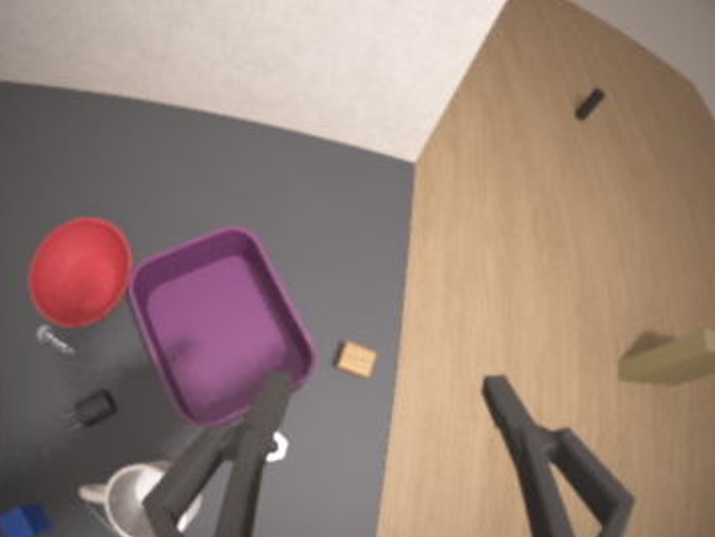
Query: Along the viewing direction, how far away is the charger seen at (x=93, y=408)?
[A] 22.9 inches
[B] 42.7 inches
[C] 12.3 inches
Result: [C] 12.3 inches
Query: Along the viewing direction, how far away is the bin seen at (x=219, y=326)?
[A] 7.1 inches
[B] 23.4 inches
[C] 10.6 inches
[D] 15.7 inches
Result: [D] 15.7 inches
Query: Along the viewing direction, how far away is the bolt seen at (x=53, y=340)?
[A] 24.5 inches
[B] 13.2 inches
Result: [B] 13.2 inches
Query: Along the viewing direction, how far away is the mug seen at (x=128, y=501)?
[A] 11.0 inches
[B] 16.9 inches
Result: [A] 11.0 inches
